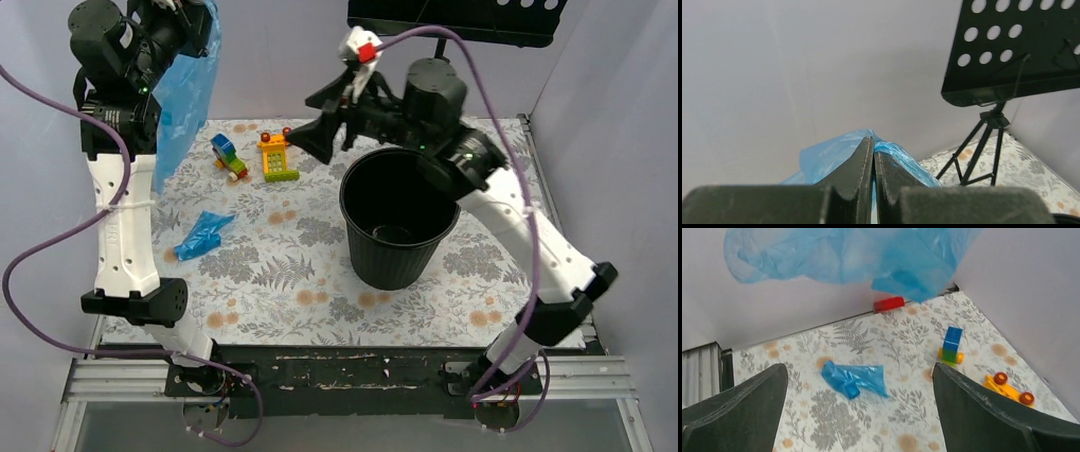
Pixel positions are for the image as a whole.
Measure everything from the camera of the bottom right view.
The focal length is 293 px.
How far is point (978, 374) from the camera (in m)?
0.713
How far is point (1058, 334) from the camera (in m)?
0.631
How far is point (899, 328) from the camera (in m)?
0.821
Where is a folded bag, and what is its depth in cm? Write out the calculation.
Location: (847, 376)
Edge pixels: (824, 378), (884, 384)
Size in pixels = √((884 − 824)² + (384 − 378)²) = 60 px
Actual size ≈ 14.5 cm
Depth = focal length × actual size ÷ size in pixels = 293 × 14.5 ÷ 60 = 70.8 cm
